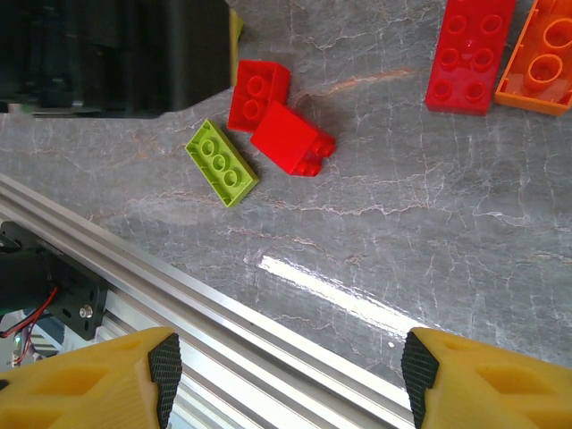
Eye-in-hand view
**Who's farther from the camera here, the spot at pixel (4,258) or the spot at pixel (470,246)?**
spot at pixel (4,258)

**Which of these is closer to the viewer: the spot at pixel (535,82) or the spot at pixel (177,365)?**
spot at pixel (177,365)

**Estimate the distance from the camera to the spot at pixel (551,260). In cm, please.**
18.4

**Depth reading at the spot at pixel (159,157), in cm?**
31.2

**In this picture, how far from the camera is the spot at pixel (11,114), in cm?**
42.5

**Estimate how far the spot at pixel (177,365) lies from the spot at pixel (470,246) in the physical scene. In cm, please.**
17.4

